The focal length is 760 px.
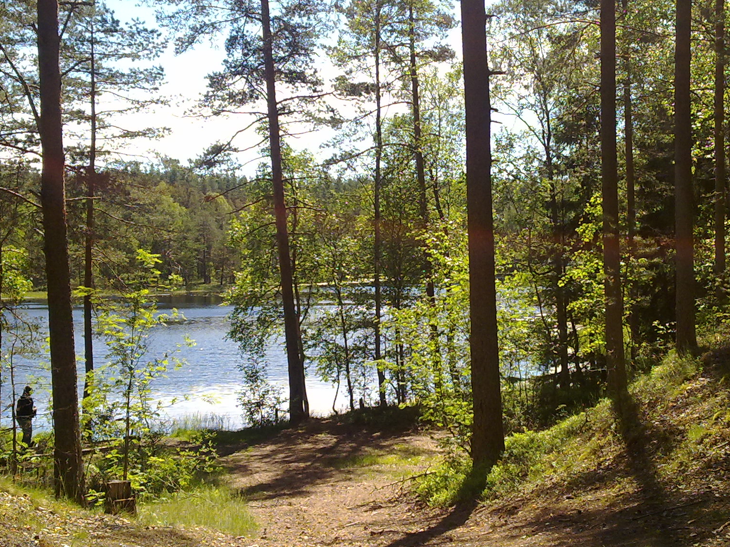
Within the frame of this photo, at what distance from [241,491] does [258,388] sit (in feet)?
37.4

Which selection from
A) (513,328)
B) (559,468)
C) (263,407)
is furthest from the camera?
(263,407)

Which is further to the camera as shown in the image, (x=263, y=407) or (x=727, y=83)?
(x=263, y=407)

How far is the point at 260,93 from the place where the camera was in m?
20.6

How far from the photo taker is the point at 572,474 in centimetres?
895

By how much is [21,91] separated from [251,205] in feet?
31.2

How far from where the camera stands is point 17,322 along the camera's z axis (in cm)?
1403

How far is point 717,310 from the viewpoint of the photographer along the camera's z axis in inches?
553

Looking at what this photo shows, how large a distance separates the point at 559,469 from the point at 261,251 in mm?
17576

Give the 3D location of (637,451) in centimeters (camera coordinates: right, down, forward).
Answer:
(316, 207, 859)

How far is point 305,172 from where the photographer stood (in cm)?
2656

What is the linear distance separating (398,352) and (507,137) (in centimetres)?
701

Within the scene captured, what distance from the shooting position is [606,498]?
7627 mm

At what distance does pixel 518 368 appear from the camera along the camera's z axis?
16.2 m

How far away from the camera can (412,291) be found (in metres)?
24.6

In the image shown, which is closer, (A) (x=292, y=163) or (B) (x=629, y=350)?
(B) (x=629, y=350)

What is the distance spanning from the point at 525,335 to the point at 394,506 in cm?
444

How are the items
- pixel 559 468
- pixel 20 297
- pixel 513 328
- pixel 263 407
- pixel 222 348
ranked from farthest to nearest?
1. pixel 222 348
2. pixel 263 407
3. pixel 20 297
4. pixel 513 328
5. pixel 559 468

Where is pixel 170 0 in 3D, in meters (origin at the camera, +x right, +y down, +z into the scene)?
(-3.60, -5.10, 14.55)

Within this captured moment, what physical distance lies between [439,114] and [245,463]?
1330cm

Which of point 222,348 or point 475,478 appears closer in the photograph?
point 475,478

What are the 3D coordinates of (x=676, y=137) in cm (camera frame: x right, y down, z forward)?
(459, -201, 1094)

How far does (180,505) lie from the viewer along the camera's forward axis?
938cm
